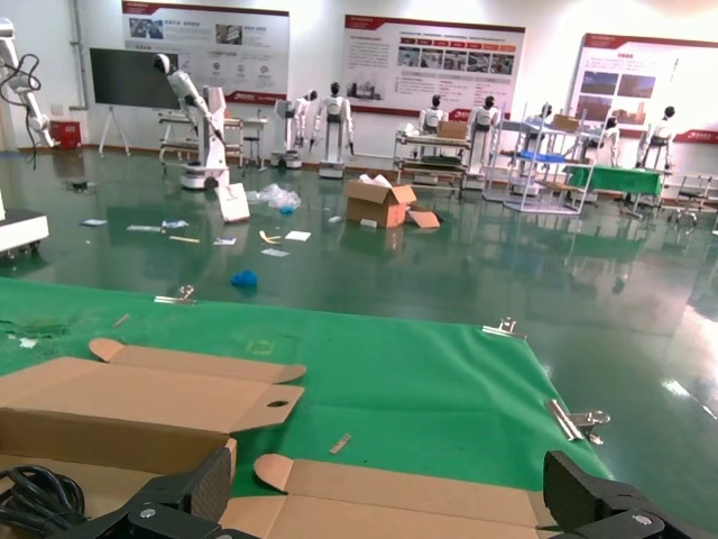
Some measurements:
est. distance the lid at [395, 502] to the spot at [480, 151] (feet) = 20
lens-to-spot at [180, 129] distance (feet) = 22
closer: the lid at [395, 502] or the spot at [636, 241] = lid at [395, 502]
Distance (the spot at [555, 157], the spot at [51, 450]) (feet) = 19
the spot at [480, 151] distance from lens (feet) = 20
